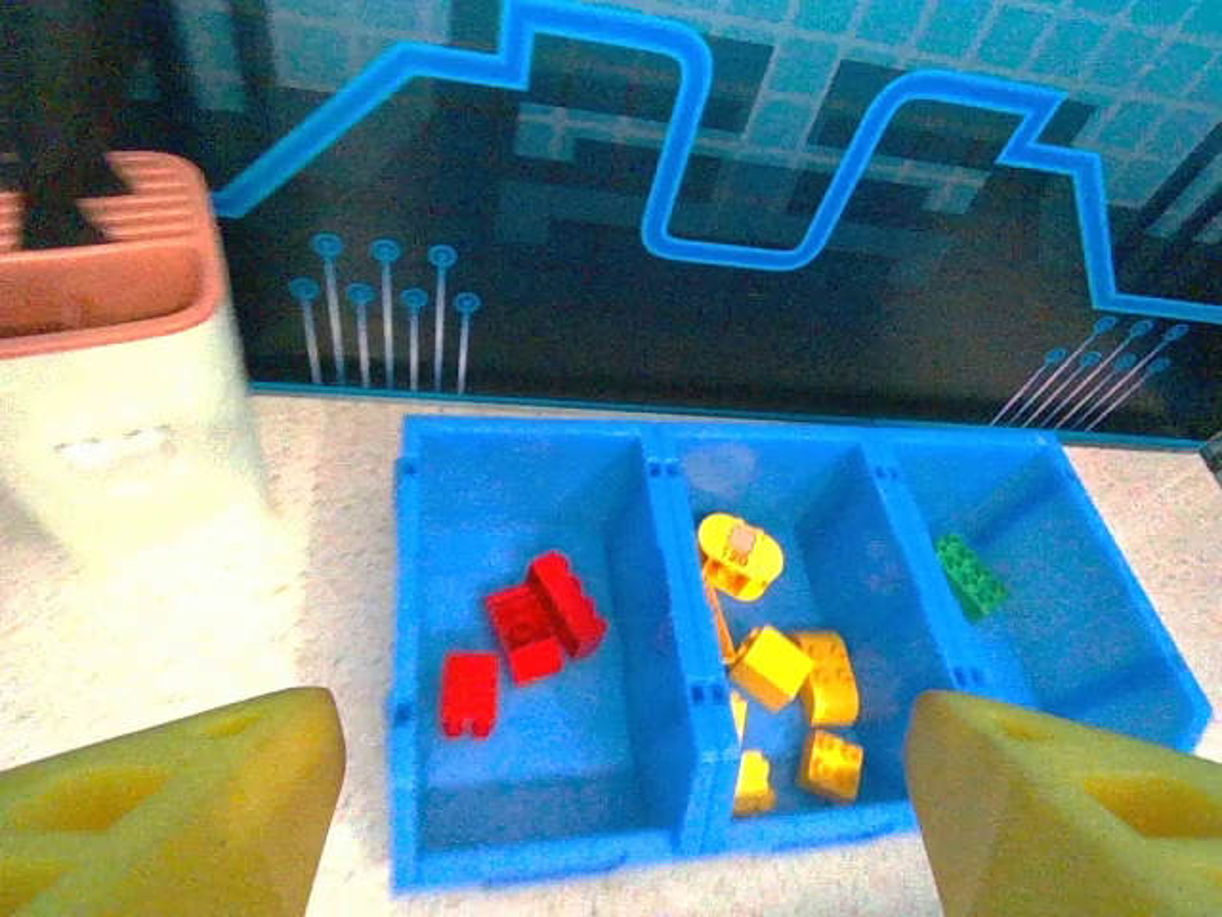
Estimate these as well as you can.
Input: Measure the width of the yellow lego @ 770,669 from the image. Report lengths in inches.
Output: Approximately 1.6 inches.
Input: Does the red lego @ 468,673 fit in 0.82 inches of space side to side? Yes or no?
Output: No.
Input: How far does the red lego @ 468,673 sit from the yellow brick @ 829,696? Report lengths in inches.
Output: 9.1 inches
